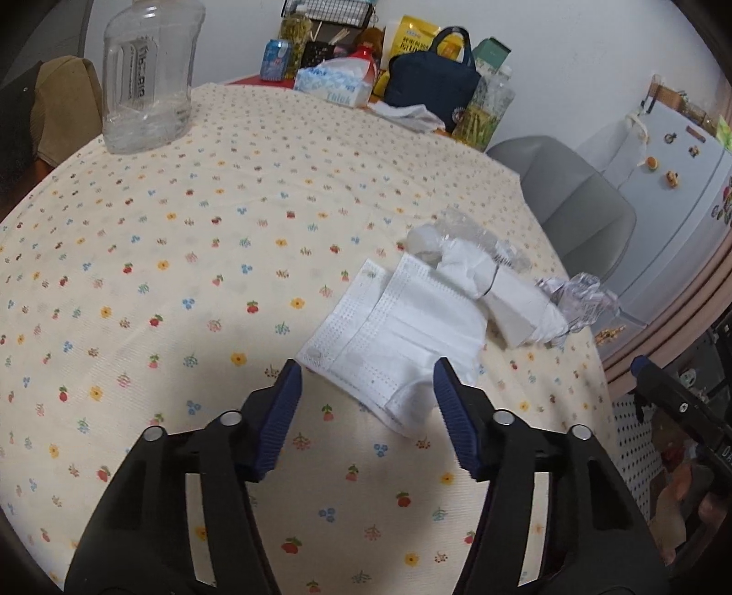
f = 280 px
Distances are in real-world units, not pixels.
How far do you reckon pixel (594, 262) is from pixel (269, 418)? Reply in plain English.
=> 68.2 cm or so.
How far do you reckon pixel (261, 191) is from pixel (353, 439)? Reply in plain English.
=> 19.5 cm or so.
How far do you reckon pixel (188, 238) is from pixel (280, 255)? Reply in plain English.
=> 6.6 cm or so.
